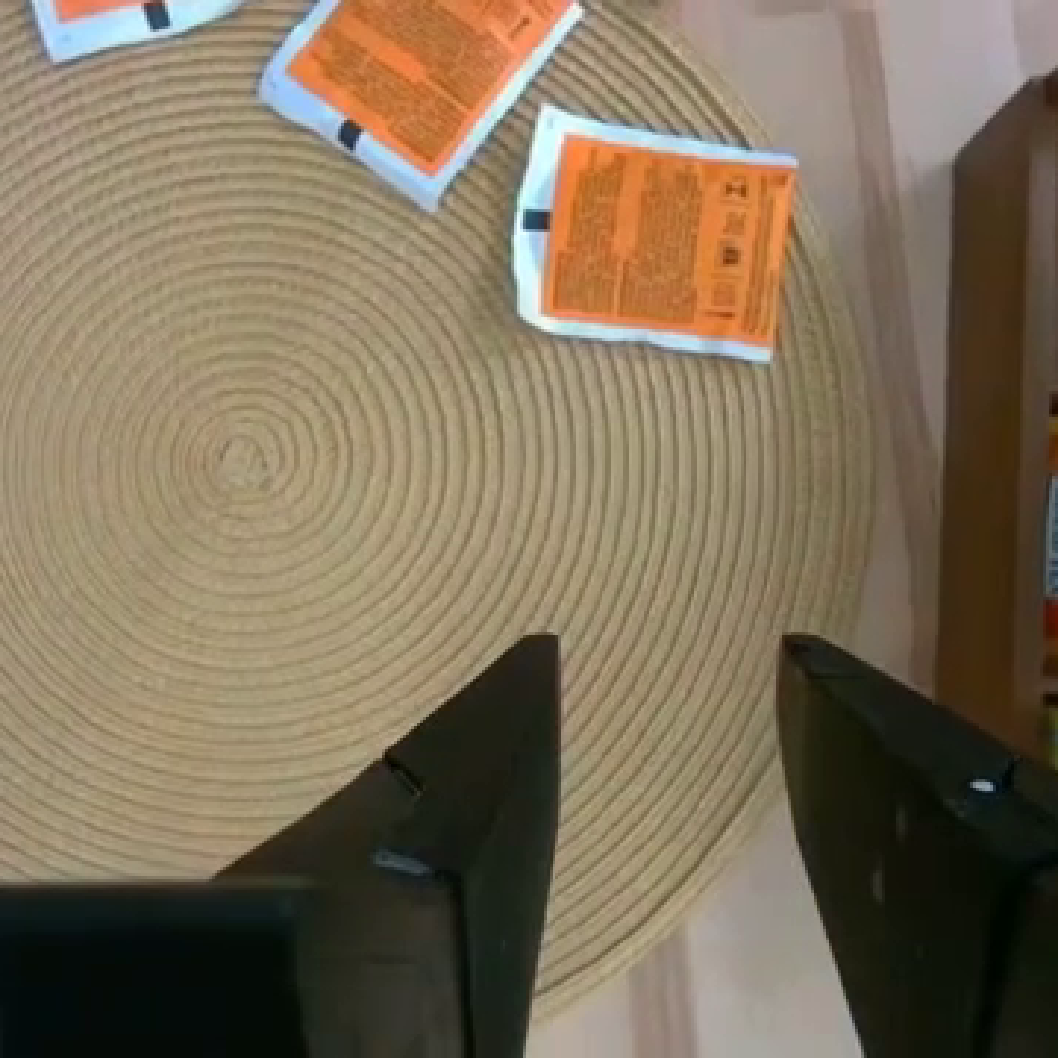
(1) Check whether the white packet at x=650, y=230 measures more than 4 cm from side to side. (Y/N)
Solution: Y
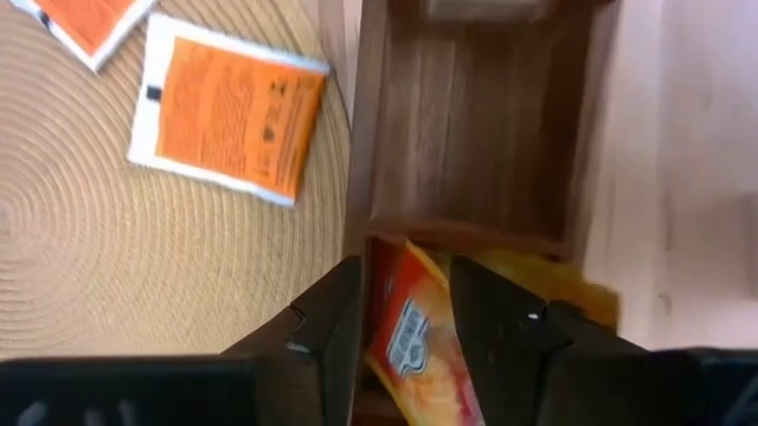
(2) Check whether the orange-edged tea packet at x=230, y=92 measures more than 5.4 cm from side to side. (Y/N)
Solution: Y
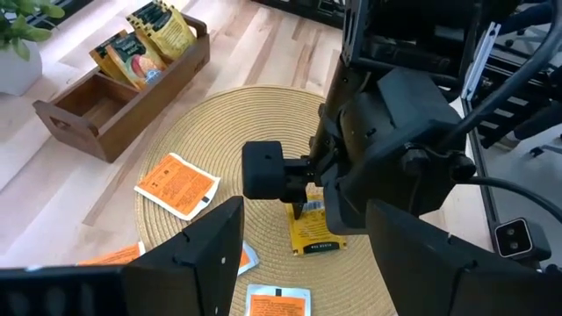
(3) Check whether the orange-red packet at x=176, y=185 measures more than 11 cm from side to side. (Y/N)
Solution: N
